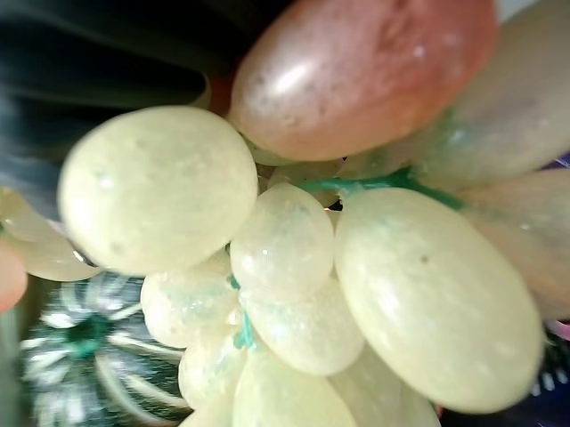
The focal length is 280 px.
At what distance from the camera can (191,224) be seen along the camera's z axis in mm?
62

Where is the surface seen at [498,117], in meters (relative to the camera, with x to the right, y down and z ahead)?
(0.051, -0.024, 0.064)

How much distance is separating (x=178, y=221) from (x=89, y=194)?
0.017 meters

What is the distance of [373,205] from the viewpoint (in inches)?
2.62

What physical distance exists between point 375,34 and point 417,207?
0.036 m

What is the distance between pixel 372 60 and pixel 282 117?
18 millimetres

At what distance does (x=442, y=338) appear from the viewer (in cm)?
5.6

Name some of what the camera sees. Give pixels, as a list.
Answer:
- grapes (294, 268)

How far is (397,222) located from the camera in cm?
6.3

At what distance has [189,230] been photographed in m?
0.062

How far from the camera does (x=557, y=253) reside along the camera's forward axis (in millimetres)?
66

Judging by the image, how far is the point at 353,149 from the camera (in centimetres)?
6.4

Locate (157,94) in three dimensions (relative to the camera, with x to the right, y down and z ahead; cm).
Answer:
(-2.3, -2.6, 5.6)

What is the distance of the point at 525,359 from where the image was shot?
0.174ft
